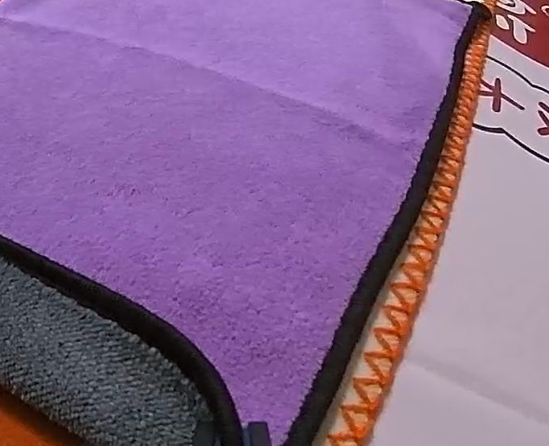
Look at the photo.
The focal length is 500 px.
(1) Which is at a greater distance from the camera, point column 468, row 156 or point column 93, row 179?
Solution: point column 468, row 156
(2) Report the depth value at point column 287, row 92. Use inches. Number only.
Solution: 8.8
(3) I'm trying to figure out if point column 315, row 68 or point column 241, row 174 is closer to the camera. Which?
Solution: point column 241, row 174
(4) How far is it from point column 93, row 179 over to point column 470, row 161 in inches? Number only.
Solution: 6.6
